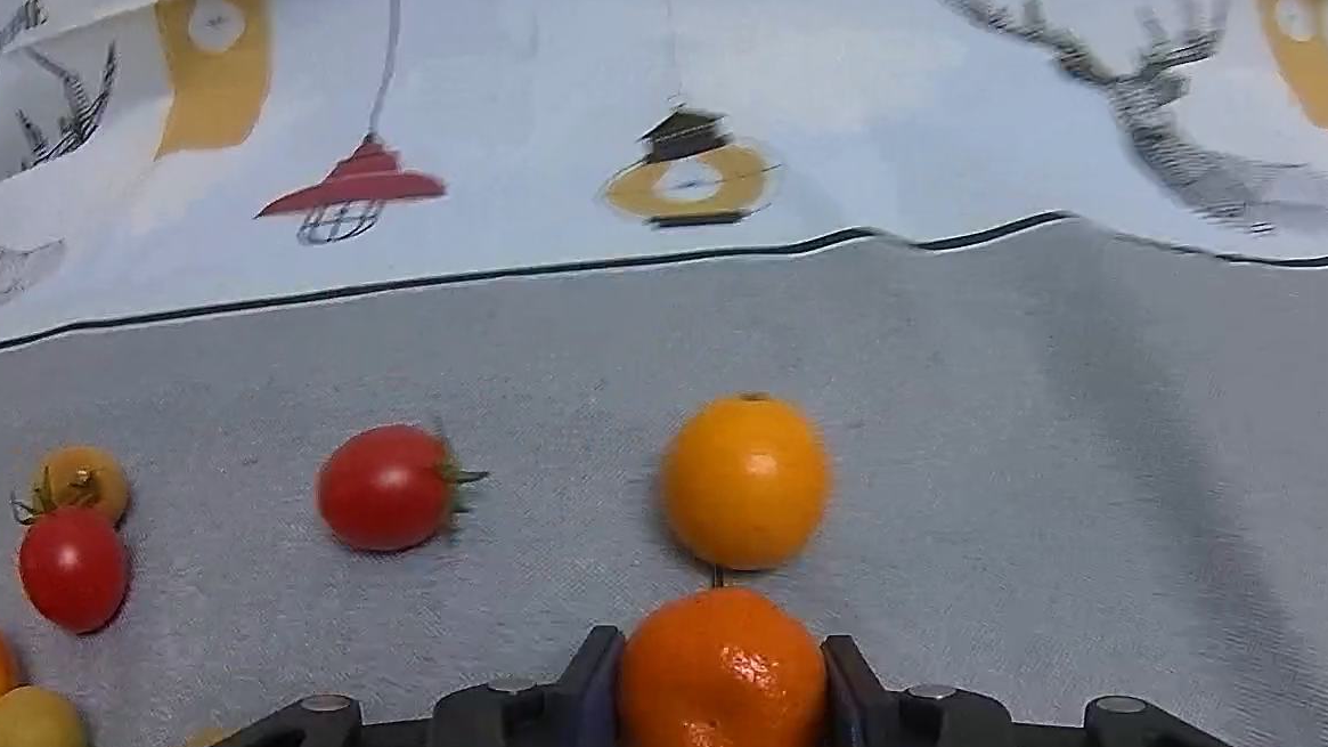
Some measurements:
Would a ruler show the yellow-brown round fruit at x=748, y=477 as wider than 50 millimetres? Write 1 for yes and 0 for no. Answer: 0
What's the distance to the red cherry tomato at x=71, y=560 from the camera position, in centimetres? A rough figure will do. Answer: about 16 centimetres
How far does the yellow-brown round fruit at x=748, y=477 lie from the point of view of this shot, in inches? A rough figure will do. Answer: about 7 inches
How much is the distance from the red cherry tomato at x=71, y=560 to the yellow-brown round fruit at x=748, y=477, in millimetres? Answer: about 164 millimetres
